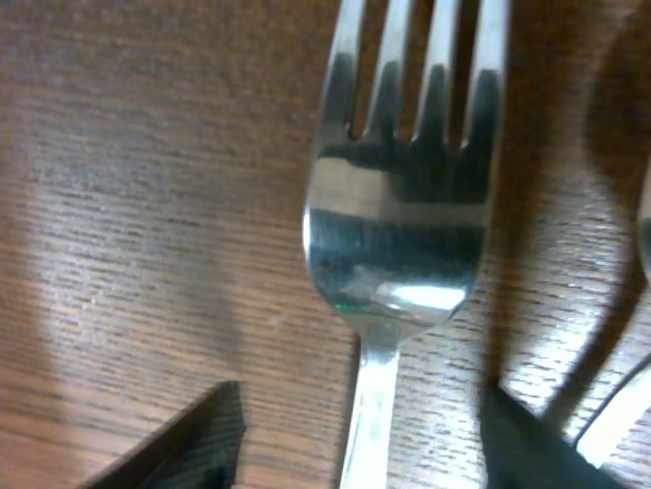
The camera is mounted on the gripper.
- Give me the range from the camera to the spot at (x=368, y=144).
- 60 millimetres
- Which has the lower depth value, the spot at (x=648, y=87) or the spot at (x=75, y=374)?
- the spot at (x=648, y=87)
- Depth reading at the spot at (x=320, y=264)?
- 68 millimetres
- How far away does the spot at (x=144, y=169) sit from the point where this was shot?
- 88 millimetres
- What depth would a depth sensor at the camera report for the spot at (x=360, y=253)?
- 66 millimetres
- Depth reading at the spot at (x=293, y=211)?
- 85 millimetres
